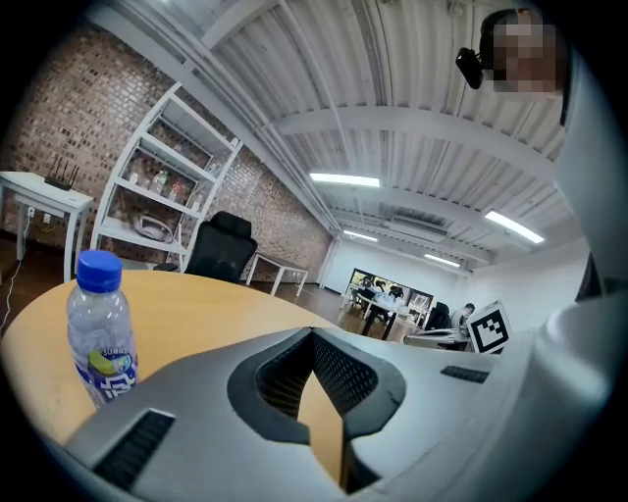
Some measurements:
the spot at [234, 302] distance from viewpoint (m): 0.6
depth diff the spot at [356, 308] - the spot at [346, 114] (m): 3.1
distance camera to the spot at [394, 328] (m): 3.5
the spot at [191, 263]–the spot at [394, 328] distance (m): 4.6
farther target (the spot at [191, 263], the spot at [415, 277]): spot at [415, 277]
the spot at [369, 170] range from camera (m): 2.5
